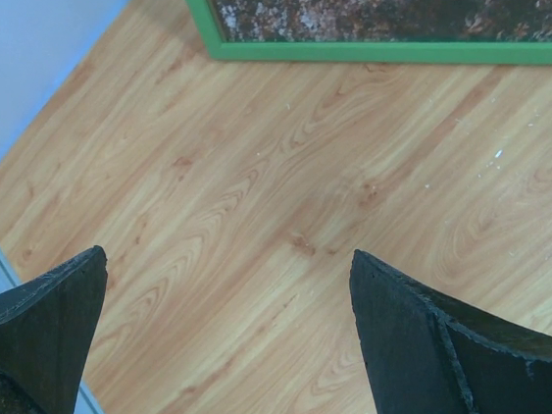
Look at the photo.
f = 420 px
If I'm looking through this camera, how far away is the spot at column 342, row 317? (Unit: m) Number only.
0.447
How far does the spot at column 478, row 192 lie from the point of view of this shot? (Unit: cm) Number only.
43.2
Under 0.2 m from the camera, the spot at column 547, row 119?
Nope.
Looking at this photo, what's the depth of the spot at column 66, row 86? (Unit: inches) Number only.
23.2
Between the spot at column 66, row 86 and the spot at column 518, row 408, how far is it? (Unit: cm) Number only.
65.9
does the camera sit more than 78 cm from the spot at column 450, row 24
Nope.
